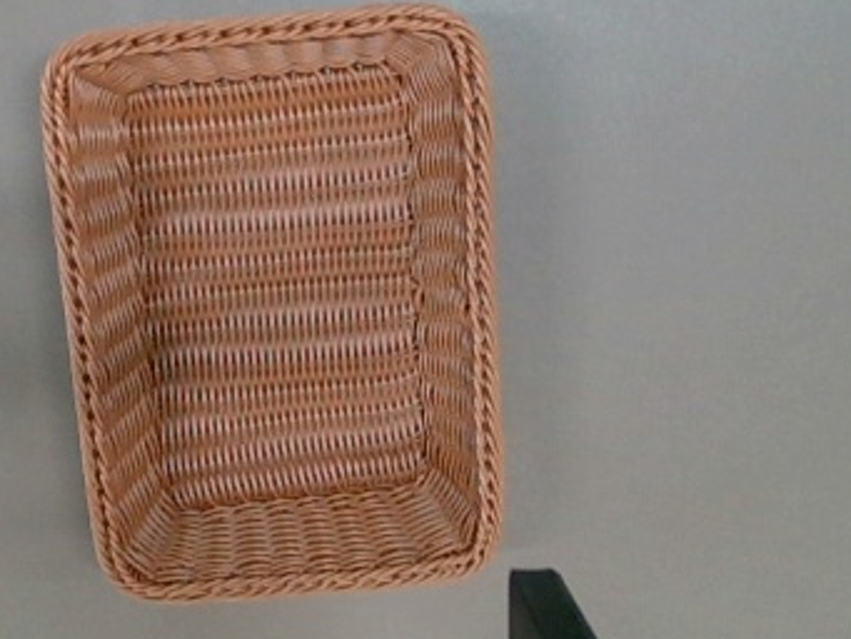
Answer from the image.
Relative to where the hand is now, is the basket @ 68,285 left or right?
left
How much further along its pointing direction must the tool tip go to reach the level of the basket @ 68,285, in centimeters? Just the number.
38.1
